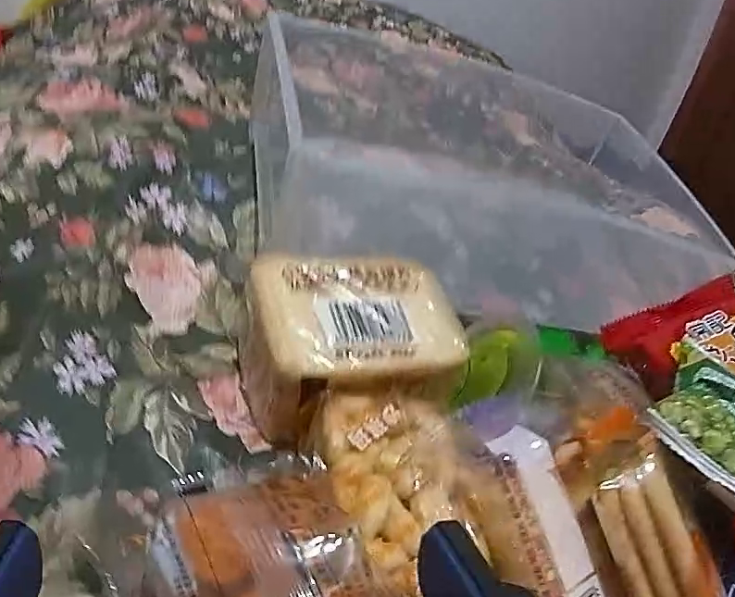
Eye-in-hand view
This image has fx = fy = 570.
| the point at column 61, row 144 to the point at column 236, row 514 straight line (mm) | 242 |
| lens-to-point at column 527, row 249 distance (mm) | 239 |
| the point at column 559, row 578 camera depth (mm) | 137 |
